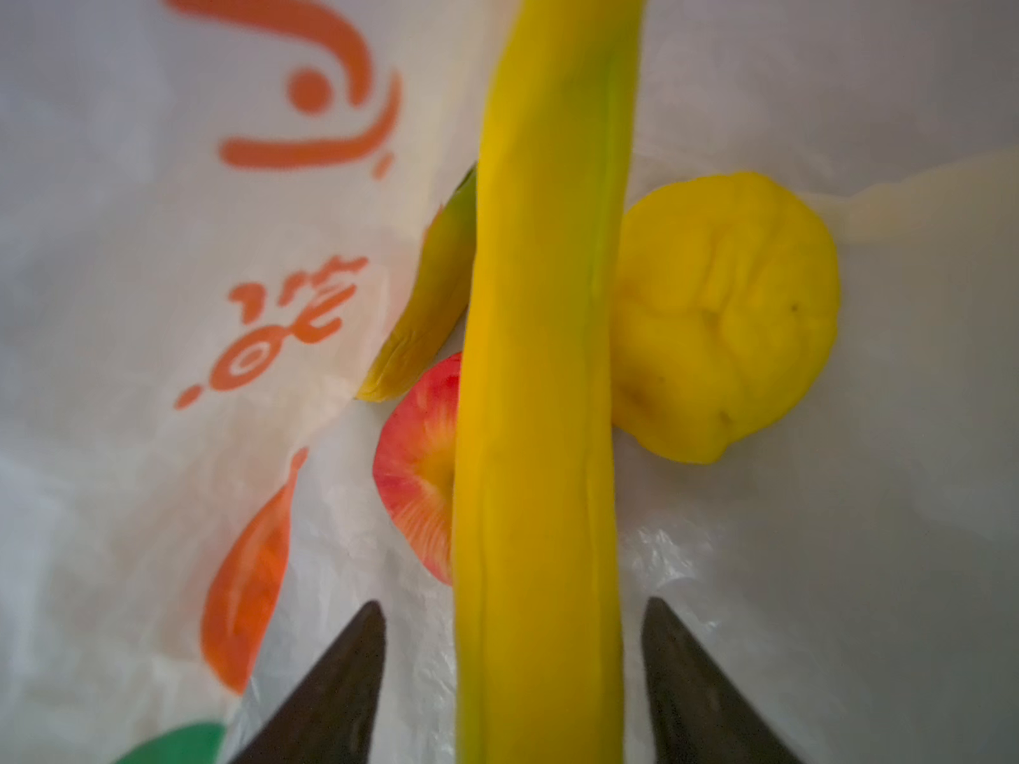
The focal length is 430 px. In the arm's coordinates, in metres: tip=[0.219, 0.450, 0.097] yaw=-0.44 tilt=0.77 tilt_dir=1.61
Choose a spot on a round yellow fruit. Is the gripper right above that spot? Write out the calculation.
Round yellow fruit: pixel (725, 288)
Where the gripper would land: (509, 622)
Offset right in the image ≈ 0.050 m
Offset up in the image ≈ 0.074 m
Image right, in the arm's axes = (cos(yaw), sin(yaw)) = (cos(-0.44), sin(-0.44)) = (0.905, -0.426)
Image up, in the arm's axes = (-sin(yaw), cos(yaw)) = (0.426, 0.905)
Move = offset right * image right + offset up * image up = 0.050 * (0.905, -0.426) + 0.074 * (0.426, 0.905) = (0.077, 0.046) m
Target = tip + move = (0.219, 0.450) + (0.077, 0.046) = (0.296, 0.496) m
Distance to move = sqrt(0.077^2 + 0.046^2) = 0.090 m
Lined up (within 0.02 m)? 0.090 >= 0.02, so no
